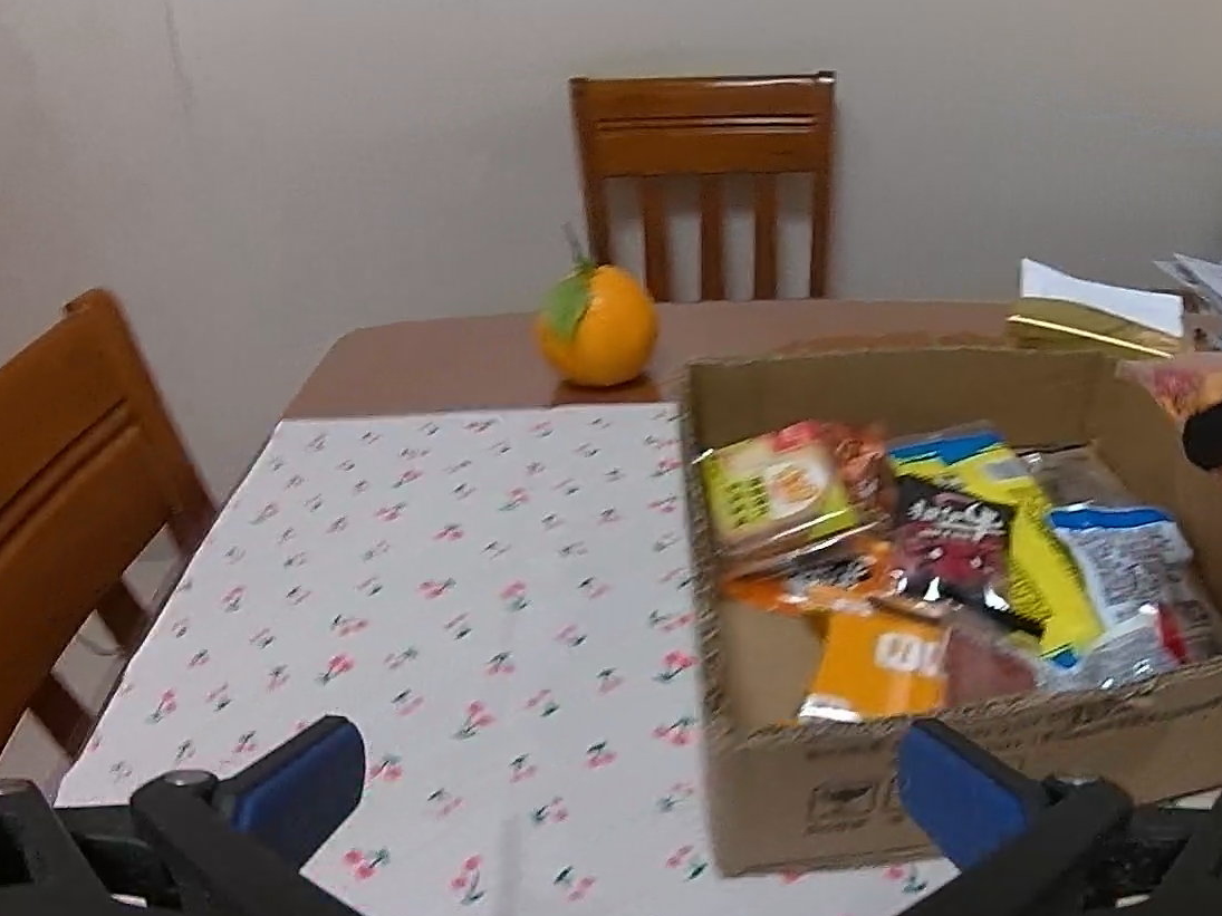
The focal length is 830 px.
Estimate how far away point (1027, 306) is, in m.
0.502
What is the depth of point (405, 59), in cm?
107.1
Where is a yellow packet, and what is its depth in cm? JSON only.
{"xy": [878, 663], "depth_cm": 27.8}
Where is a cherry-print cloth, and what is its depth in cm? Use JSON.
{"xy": [475, 587], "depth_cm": 39.0}
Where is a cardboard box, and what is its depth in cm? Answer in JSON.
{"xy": [798, 793], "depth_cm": 22.9}
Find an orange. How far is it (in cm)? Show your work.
Location: (594, 325)
Edges: (574, 383), (620, 269)
Apparent size = sqrt((620 - 574)^2 + (383 - 269)^2) = 123 px
Actual size: about 8.0 cm
Distance = focal length * actual size / apparent size = 830 * 8.0 / 123 = 54.0 cm
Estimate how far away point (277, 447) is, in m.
0.510
